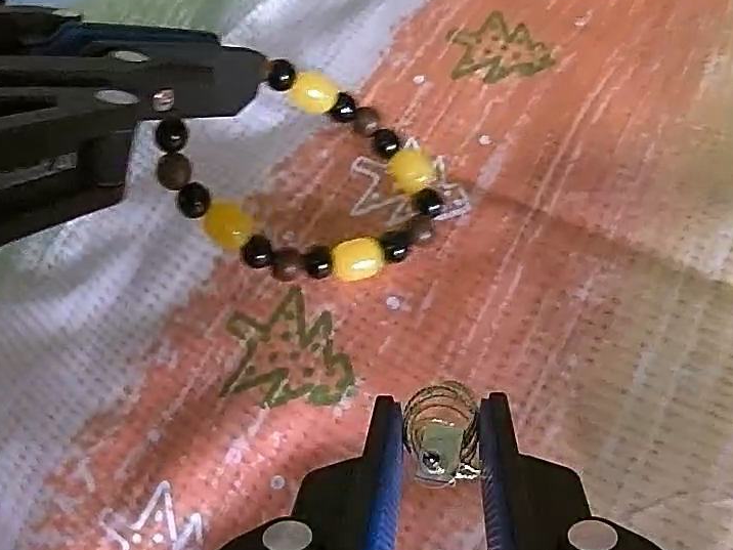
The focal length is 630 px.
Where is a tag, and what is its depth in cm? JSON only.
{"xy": [438, 434], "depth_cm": 11.9}
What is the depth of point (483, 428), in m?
0.11
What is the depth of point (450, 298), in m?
0.18
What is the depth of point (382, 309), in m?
0.18
